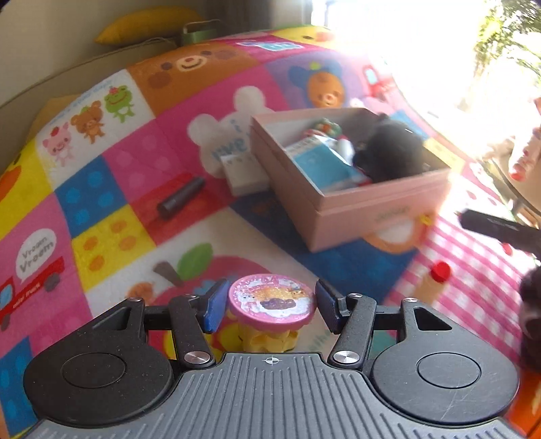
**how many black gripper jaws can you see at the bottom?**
two

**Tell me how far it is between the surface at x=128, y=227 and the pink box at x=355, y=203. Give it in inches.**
9.7

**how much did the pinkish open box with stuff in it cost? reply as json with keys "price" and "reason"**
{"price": null, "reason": "can't tell, a photo doesn't show what the box cost"}

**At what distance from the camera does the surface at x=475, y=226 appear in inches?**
6.1

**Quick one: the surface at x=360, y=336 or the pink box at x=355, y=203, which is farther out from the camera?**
pink box at x=355, y=203

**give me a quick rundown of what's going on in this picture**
a black gripper is reaching in over a bright patchwork-style cover with cartoon animals on it, and a small thing with a pink round top sits at its middle. further back there's a pinkish open box holding a few items, including something blue and something dark, with some small bits lying around it.

